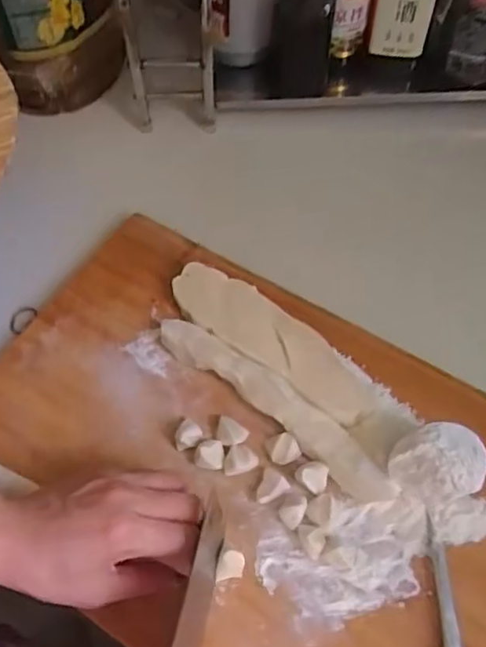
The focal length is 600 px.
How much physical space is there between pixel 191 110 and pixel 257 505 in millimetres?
427

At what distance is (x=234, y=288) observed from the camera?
51.5 centimetres

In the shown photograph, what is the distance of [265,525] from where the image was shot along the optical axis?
0.437m

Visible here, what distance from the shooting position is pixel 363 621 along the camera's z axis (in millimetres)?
407

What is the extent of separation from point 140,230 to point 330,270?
35.7 cm

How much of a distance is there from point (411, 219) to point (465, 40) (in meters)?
0.233

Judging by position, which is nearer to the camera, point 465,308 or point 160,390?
point 160,390

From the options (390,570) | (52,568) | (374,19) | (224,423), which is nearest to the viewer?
(52,568)

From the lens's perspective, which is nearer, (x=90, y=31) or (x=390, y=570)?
(x=390, y=570)

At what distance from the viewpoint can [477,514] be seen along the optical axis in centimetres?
43.7

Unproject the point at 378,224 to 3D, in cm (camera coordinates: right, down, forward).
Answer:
(17.6, -12.8, 79.5)

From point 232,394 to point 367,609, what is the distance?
18.4cm

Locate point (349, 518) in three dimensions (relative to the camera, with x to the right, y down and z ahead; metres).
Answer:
(0.078, 0.145, 0.441)

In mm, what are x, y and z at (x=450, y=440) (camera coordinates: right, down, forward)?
(140, 80, 410)

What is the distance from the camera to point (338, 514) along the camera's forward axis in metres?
0.443

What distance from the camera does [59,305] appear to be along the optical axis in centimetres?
52.7

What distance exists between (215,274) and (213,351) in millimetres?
74

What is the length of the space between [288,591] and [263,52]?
0.535 metres

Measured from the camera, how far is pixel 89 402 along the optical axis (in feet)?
1.610

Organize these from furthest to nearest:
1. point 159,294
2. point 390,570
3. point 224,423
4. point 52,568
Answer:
point 159,294
point 224,423
point 390,570
point 52,568

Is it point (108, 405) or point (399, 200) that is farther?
point (399, 200)

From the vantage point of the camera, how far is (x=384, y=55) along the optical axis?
636 mm

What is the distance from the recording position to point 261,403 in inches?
18.24
